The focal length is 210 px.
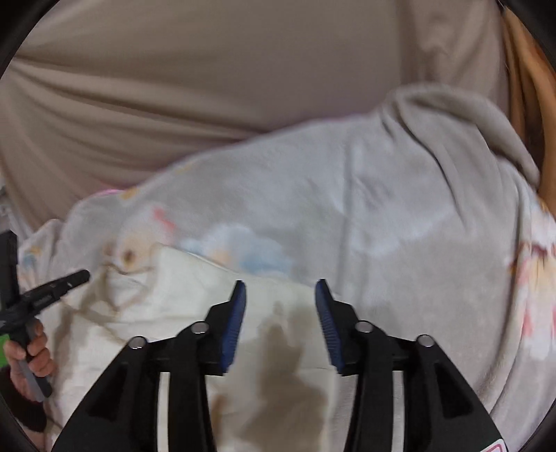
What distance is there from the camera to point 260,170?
35.0 centimetres

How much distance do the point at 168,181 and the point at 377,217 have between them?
16.30 inches

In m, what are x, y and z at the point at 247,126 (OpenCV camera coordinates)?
(-0.066, -0.229, 0.410)

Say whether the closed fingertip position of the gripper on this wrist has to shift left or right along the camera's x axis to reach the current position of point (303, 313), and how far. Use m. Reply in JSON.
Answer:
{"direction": "right", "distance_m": 0.023}

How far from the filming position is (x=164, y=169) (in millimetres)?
467

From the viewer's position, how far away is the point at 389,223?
0.232m

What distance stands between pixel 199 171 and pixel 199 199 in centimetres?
8.8

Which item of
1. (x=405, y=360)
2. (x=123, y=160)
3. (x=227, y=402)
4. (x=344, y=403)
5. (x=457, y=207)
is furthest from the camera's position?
(x=123, y=160)

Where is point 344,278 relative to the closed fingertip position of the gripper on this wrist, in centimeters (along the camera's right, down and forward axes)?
(6.4, 0.8, 7.7)

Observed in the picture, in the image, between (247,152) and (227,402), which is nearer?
(227,402)

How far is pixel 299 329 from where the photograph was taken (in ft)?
0.629

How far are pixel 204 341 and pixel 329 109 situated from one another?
45.2 cm

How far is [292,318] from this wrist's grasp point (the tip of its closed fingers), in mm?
87

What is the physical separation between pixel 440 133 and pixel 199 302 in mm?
430

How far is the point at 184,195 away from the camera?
0.351 m

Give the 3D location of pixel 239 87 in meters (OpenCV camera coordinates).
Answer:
(-0.075, -0.278, 0.332)

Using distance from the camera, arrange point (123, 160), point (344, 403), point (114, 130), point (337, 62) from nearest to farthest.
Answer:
point (344, 403)
point (337, 62)
point (114, 130)
point (123, 160)

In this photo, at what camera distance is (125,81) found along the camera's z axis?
25.7 cm

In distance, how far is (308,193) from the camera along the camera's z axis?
0.293 m

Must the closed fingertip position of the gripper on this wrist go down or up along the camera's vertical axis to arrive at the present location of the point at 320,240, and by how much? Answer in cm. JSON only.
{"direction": "up", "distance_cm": 3.0}

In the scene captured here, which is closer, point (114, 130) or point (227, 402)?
point (227, 402)

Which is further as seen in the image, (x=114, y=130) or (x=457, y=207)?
(x=114, y=130)

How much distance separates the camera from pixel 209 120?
38.6cm

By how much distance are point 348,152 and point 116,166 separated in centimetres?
56.1

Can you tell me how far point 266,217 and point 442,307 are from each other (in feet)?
0.796

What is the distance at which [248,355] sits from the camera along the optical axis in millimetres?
184

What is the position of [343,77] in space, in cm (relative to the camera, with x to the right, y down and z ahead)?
(12.6, -30.7, 32.3)
